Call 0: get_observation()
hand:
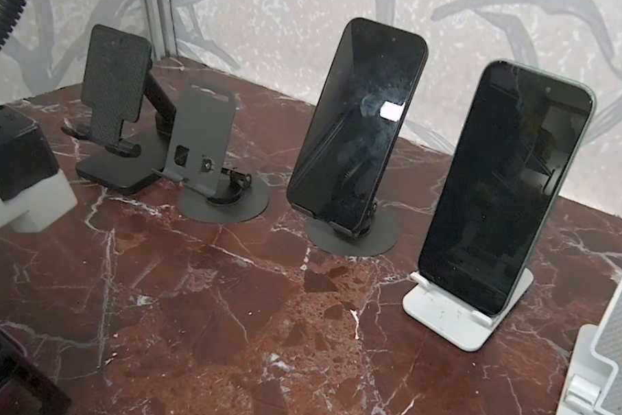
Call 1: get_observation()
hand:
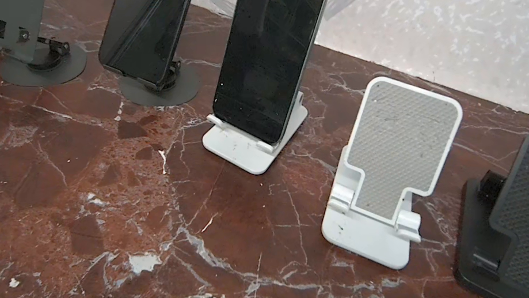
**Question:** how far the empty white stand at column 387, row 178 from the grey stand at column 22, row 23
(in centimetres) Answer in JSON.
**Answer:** {"estimate_cm": 35.1}

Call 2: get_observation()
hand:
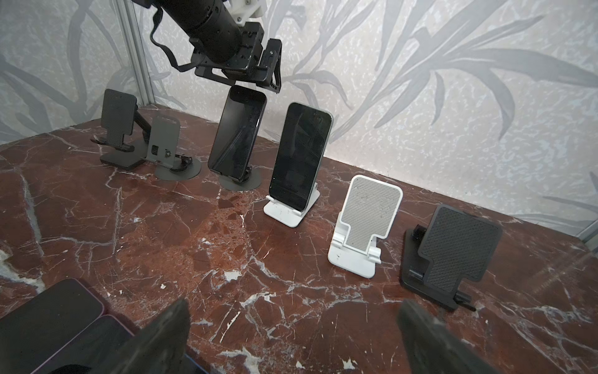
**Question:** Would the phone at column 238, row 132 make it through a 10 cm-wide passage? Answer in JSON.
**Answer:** {"estimate": true}

